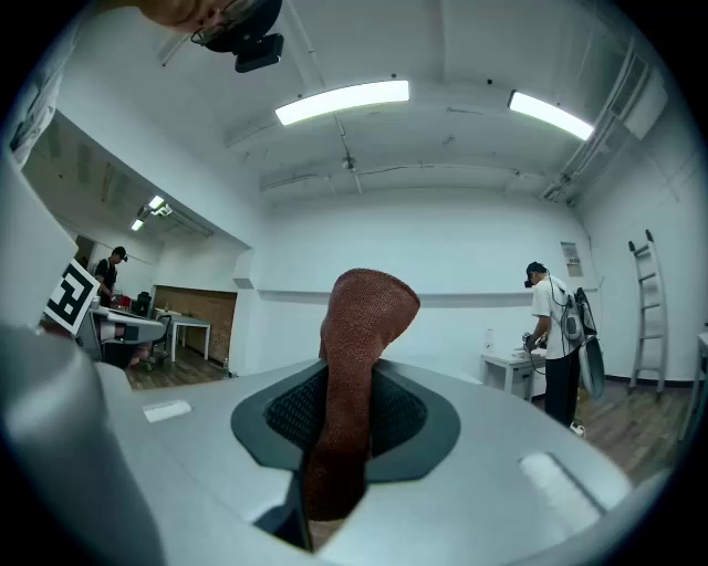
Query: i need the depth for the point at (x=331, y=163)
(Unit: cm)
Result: I'd estimate 208 cm.
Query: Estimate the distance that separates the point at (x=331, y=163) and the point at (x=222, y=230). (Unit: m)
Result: Around 1.75 m, point to point.
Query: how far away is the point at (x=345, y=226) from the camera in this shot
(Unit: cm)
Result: I'd say 225 cm.
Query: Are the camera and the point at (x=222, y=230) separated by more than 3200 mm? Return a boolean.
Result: false
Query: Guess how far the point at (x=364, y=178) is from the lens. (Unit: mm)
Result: About 2155 mm.
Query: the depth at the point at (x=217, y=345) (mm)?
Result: The camera is 2372 mm from the point at (x=217, y=345).
